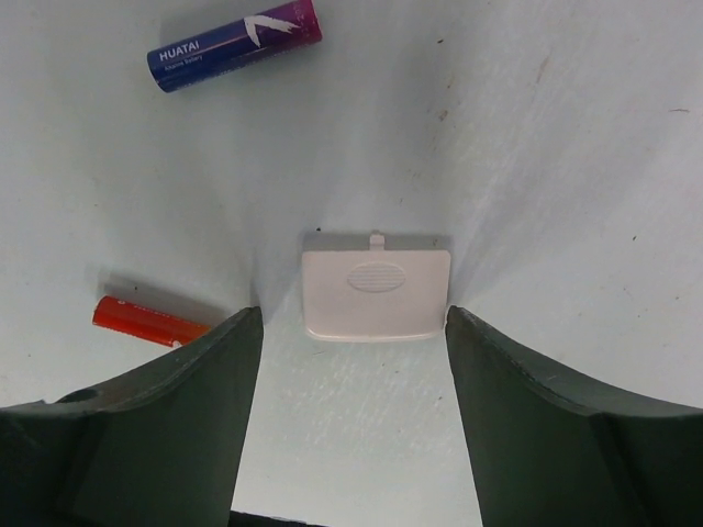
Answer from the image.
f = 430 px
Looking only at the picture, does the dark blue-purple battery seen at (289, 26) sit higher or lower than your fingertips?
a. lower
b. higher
b
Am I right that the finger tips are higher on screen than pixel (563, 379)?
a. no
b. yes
b
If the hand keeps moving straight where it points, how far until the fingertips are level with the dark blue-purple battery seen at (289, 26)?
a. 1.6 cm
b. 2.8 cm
b
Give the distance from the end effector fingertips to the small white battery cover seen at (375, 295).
1.0 cm.
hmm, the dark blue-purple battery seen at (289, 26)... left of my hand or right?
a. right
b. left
b
